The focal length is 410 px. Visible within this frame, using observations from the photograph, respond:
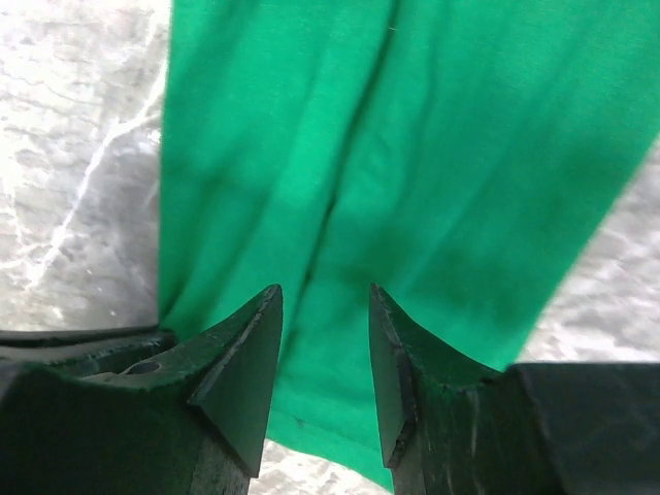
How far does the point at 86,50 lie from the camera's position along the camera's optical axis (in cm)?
17.4

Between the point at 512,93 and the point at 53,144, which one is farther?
the point at 53,144

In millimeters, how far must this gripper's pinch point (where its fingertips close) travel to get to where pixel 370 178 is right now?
58

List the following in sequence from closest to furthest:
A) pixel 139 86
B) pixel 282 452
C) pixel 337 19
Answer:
1. pixel 337 19
2. pixel 139 86
3. pixel 282 452

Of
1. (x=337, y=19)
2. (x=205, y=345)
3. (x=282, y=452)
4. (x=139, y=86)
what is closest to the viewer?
(x=205, y=345)

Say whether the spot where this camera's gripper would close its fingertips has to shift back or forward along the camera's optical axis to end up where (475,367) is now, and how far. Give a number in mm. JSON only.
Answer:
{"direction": "back", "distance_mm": 73}

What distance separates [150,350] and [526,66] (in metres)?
0.21

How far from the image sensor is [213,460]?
2.84 inches

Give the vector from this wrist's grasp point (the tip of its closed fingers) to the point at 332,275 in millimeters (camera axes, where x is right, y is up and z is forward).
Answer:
(2, 4, 50)

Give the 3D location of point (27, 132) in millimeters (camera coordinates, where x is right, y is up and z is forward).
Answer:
(-148, 54, 191)

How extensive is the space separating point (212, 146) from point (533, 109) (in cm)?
13.4

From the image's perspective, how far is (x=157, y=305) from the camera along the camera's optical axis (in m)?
0.22

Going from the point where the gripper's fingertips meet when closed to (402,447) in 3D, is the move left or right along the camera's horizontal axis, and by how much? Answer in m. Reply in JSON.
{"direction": "right", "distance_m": 0.017}

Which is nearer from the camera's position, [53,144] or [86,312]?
[53,144]

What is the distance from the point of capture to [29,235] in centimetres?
21.3

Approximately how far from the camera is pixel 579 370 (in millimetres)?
34

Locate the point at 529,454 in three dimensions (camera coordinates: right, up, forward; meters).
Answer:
(0.015, -0.016, 0.031)

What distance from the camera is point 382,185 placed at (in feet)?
0.58

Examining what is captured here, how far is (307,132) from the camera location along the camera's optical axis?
17.4 centimetres

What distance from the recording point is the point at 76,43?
0.568 feet

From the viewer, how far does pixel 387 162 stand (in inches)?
6.76

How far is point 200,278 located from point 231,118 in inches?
3.29

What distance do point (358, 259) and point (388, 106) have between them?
0.07 m

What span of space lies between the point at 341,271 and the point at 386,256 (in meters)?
0.02

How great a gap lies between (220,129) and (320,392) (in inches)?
5.78

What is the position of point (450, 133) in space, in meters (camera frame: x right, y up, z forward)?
(0.045, 0.045, 0.164)
